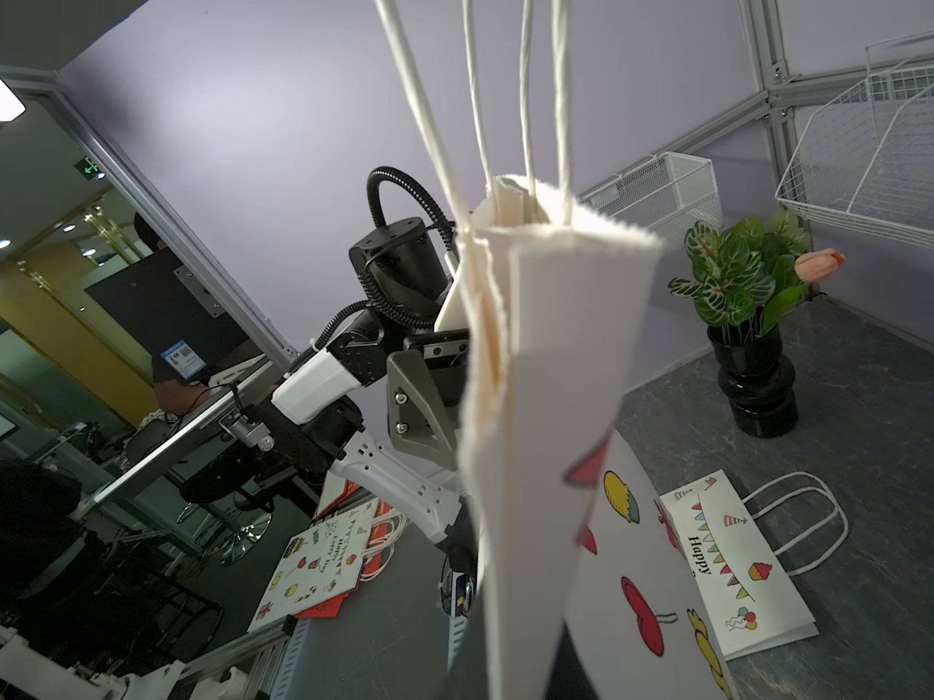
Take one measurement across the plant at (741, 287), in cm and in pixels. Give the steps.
Actual span ≈ 14.9 cm
Endpoints: (732, 227), (749, 340)
Apparent span = √((749 − 732)² + (340 − 227)²) = 114 px
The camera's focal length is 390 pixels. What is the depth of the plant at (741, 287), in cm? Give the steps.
Depth = focal length × actual span / apparent span = 390 × 14.9 / 114 = 51.0 cm
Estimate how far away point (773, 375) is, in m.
0.573
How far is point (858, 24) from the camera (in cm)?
49.9
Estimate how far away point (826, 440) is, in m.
0.572
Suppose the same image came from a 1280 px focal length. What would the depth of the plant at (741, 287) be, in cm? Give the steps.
Depth = focal length × actual span / apparent span = 1280 × 14.9 / 114 = 167.3 cm
